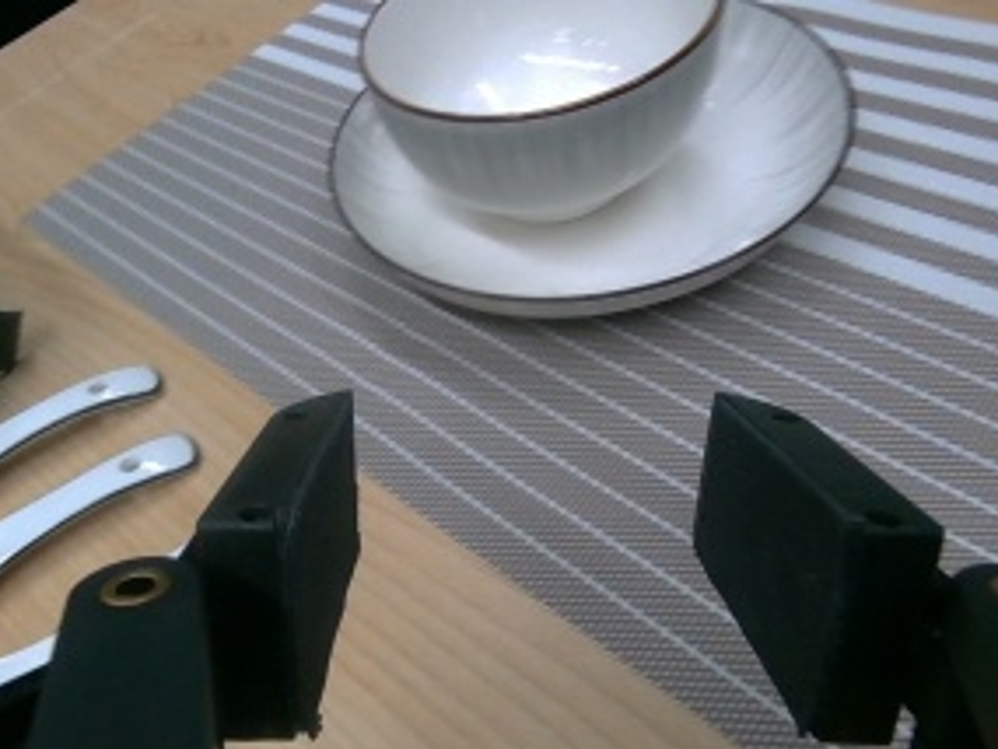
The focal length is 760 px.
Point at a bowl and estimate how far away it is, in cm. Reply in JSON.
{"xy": [509, 117], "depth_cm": 20.9}
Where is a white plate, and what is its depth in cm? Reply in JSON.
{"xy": [600, 264], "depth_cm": 26.3}
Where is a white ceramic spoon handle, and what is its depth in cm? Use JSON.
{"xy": [127, 383], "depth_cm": 27.4}
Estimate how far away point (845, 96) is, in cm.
24.8
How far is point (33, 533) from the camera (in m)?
0.238
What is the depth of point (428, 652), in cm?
20.2
